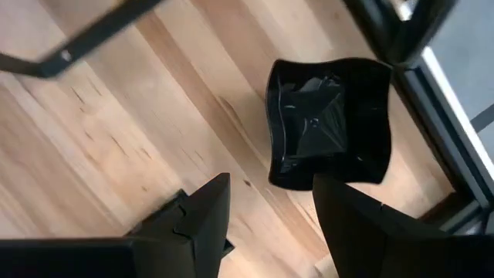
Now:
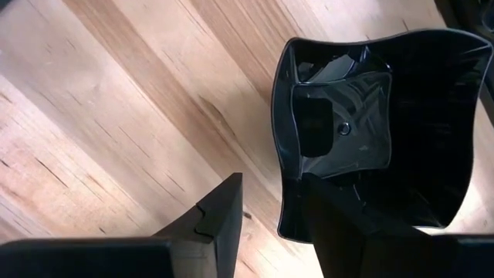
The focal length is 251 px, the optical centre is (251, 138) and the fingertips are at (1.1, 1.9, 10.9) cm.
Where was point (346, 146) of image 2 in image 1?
[317, 136]
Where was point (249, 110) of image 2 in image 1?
[251, 107]
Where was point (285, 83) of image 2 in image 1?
[274, 92]
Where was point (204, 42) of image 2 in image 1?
[225, 62]
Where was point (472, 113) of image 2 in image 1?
[386, 112]
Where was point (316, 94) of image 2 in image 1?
[296, 98]
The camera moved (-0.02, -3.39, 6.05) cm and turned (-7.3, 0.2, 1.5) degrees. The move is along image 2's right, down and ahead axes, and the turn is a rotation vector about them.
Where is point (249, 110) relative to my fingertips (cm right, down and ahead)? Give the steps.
Same point in image 1: (251, 107)
Lens distortion: small
With the camera's turn undone = (251, 107) rotated by (7.3, -0.2, -1.5) degrees = (249, 74)
Disparity in y = 74 − 110 = -36 px
Pixels from centre = 74 − 138 = -64 px
Depth = (focal length × move down − pixels from centre × move ahead) ÷ disparity = (251 × (-3.39) − (-64) × 6.05) ÷ (-36) = (-850.89 − (-387.2)) ÷ (-36) = -463.69 ÷ (-36) = 12.9 cm
Right of the camera = (x − centre x) × depth ÷ focal length = (249 − 251) × 12.9 ÷ 251 = -0.1 cm
Down from the camera = (y − centre y) × depth ÷ focal length = (110 − 138) × 12.9 ÷ 251 = -1.4 cm
From the fingertips = (right, down, depth) − fingertips = (-0.1, -1.4, 12.9) − (1.1, 1.9, 10.9) = (-1.2, -3.3, 2.0) cm
Would the fingertips close on that exact spot? no
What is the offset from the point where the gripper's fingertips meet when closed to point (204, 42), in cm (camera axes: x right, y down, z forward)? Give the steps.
Same point in image 1: (225, 62)
Lens distortion: small
With the camera's turn undone = (225, 62) rotated by (7.3, -0.2, -1.5) degrees = (220, 26)
Disparity in x = 220 − 204 = 16 px
Pixels from centre = 220 − 251 = -31 px
Depth = (focal length × move right − pixels from centre × move ahead) ÷ disparity = (251 × (-0.02) − (-31) × 6.05) ÷ 16 = (-5.02 − (-187.55)) ÷ 16 = 182.53 ÷ 16 = 11.4 cm
Right of the camera = (x − centre x) × depth ÷ focal length = (204 − 251) × 11.4 ÷ 251 = -2.1 cm
Down from the camera = (y − centre y) × depth ÷ focal length = (42 − 138) × 11.4 ÷ 251 = -4.4 cm
From the fingertips = (right, down, depth) − fingertips = (-2.1, -4.4, 11.4) − (1.1, 1.9, 10.9) = (-3.2, -6.3, 0.5) cm
Would the fingertips close on that exact spot? no
